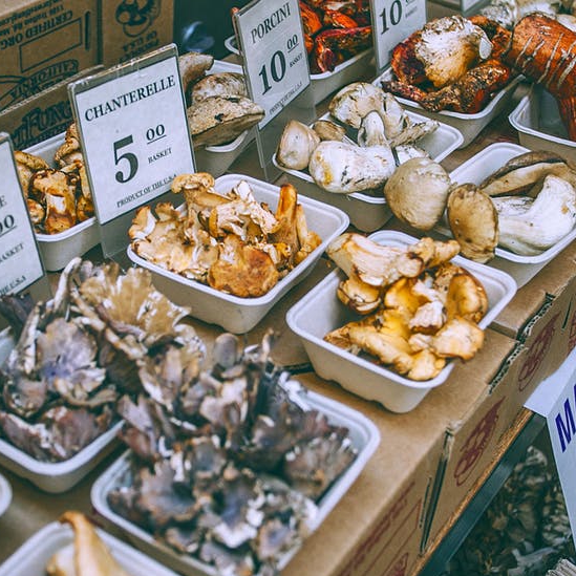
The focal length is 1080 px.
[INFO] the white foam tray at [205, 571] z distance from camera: 0.581 m.
